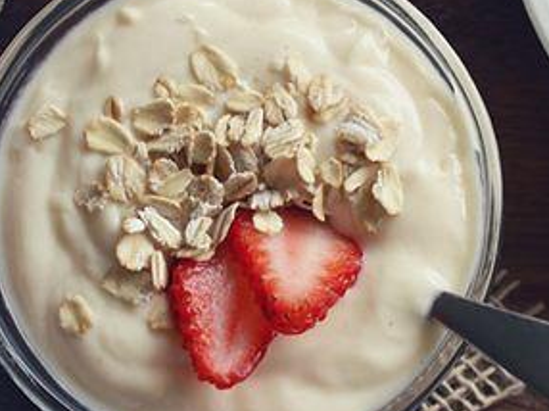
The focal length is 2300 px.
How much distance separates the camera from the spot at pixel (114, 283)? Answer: 48.7 cm
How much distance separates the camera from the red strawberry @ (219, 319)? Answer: 48.4 cm
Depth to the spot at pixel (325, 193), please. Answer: 48.9 cm
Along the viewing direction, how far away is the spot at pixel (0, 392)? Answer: 54.3 cm
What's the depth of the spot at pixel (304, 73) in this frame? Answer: 49.2 cm
